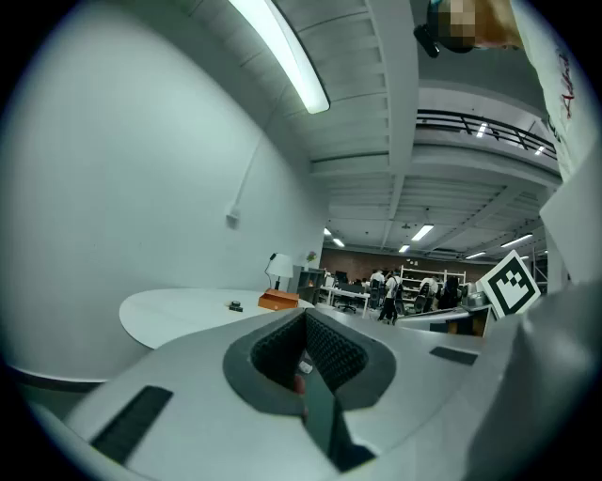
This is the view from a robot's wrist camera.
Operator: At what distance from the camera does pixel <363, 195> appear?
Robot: 8.7 ft
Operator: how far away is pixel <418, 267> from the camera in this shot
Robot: 13.4 ft
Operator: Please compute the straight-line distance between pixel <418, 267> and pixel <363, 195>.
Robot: 11.9 ft
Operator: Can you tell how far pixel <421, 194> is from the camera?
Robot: 6.7 ft
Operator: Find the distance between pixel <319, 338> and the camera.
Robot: 0.3 ft
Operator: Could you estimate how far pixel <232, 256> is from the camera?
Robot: 3.4 ft
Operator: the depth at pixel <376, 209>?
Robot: 9.9 ft
